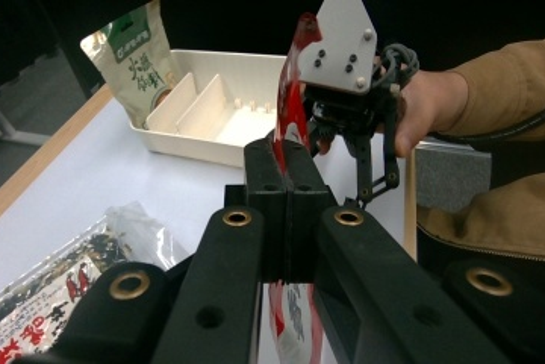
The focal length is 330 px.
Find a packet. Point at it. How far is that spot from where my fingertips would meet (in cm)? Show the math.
Where the fingertips would meet: pixel (265, 168), depth ~ 10.8 cm
Packet: pixel (127, 49), depth ~ 42.7 cm
Forward = object depth - fingertip depth = 42.7 - 10.8 = 31.9 cm
Right of the fingertips ~ -16.6 cm
Down from the fingertips ~ -16.9 cm
Total distance = sqrt(forward**2 + right**2 + down**2) = sqrt(31.9**2 + (-16.6)**2 + (-16.9)**2) = 39.7 cm
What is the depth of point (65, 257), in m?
0.367
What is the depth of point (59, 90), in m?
2.038
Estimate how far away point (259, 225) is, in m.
0.078
